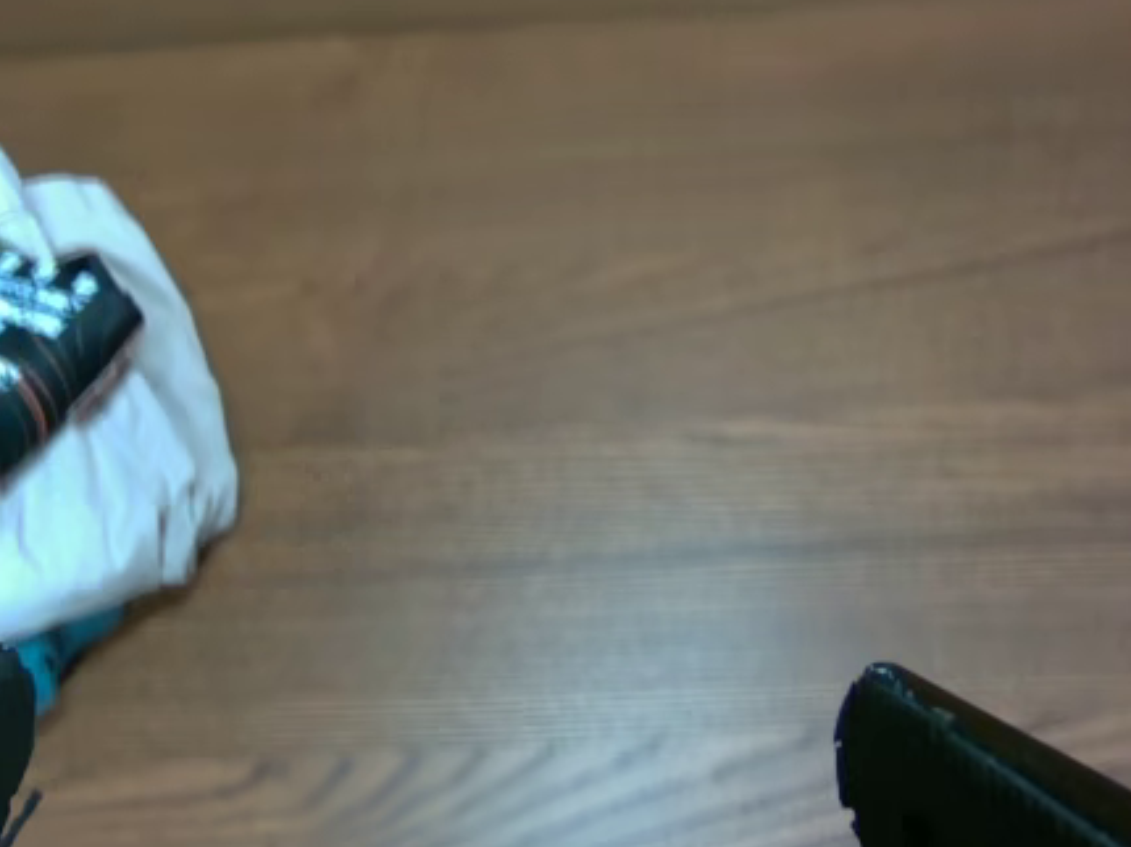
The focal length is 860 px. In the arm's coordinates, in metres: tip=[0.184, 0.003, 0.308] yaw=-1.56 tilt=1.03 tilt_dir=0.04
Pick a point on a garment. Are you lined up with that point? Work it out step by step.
Garment: at (85, 532)
Going straight down, the gripper lands: below the image
Gap right in the image ~ -0.165 m
Gap up in the image ~ 0.126 m
Image right, in the arm's axes = (cos(yaw), sin(yaw)) = (cos(-1.56), sin(-1.56)) = (0.011, -1.000)
Image up, in the arm's axes = (-sin(yaw), cos(yaw)) = (1.000, 0.011)
Move = gap right * image right + gap up * image up = -0.165 * (0.011, -1.000) + 0.126 * (1.000, 0.011) = (0.124, 0.166) m
Target = tip + move = (0.184, 0.003) + (0.124, 0.166) = (0.308, 0.169) m
Distance to move = sqrt(0.124**2 + 0.166**2) = 0.207 m
Lined up (within 0.02 m)? 0.207 >= 0.02, so no
